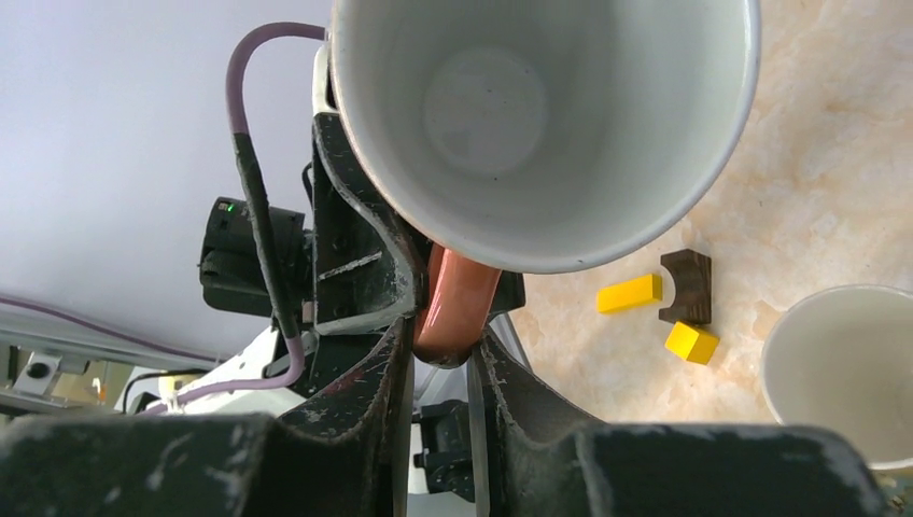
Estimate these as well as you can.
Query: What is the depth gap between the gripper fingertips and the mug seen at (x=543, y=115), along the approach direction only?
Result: I'd say 2.6 cm.
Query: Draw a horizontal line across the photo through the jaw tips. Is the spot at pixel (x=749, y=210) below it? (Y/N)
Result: N.
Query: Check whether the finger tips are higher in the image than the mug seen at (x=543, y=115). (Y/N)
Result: N.
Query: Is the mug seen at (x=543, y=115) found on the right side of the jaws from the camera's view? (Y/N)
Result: Y
